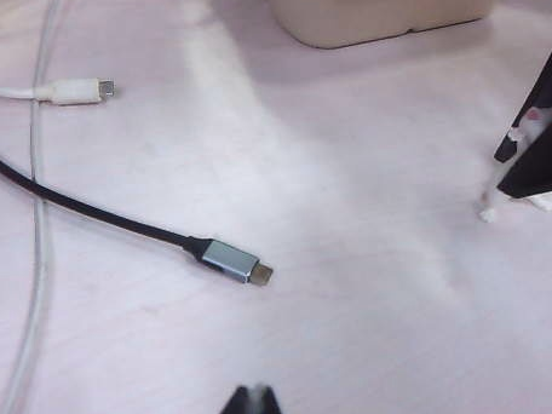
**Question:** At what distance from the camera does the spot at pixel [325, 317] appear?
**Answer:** Around 8.2 in

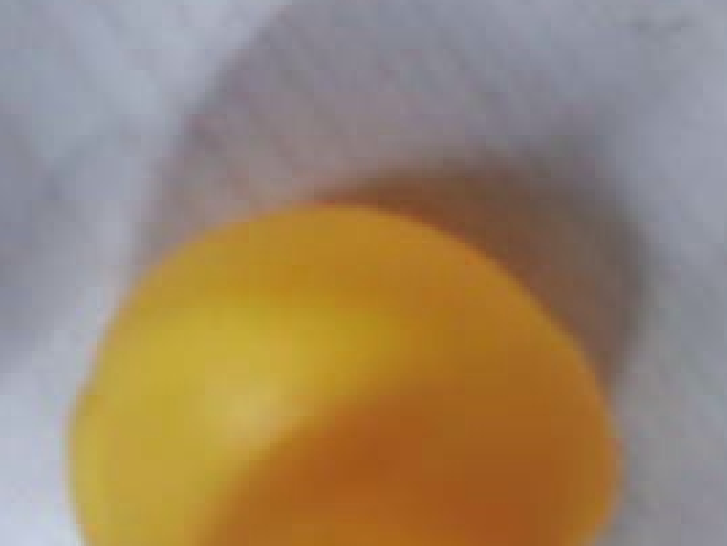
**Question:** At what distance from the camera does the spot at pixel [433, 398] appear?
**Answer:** Around 3.7 in

